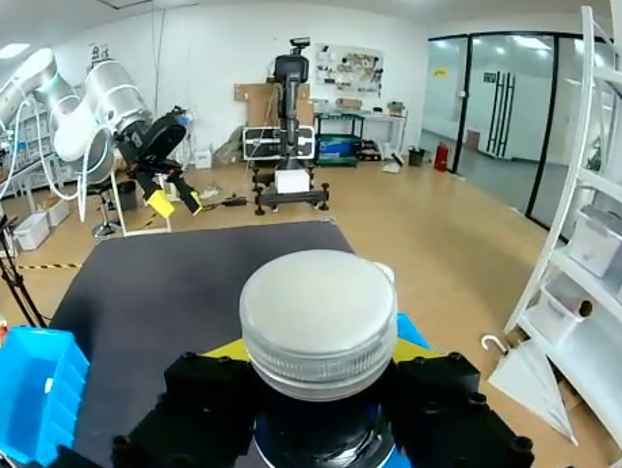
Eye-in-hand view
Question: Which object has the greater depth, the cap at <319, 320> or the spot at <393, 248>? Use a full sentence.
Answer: Seen from the camera, of the cap at <319, 320> and the spot at <393, 248> the further one is the spot at <393, 248>.

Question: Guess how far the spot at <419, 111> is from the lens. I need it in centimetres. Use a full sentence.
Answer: Along the camera's viewing axis, the spot at <419, 111> is 439.5 centimetres out.

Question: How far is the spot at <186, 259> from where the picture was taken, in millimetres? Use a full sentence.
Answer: The estimated depth of the spot at <186, 259> from the camera is 608 millimetres.

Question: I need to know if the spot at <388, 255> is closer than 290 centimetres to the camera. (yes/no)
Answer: Yes.

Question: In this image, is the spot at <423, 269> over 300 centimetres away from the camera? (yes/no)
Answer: No.

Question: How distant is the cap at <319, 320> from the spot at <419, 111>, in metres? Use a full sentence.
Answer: The direct distance between the spot at <419, 111> and the cap at <319, 320> works out to 5.166 metres.

